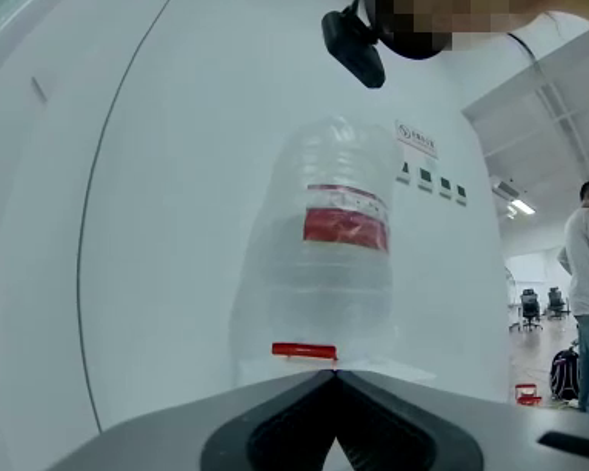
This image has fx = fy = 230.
> Give me the depth of the spot at 488,367.
76.6 cm
> How do the dispenser at pixel 340,231 and the spot at 500,260 compare, which is closer to the camera?
the dispenser at pixel 340,231
> Which is farther from the spot the photo was taken from, the spot at 500,162 or the spot at 185,151?
the spot at 500,162
> between the spot at 460,142 and the spot at 188,240 which is further from camera
the spot at 460,142
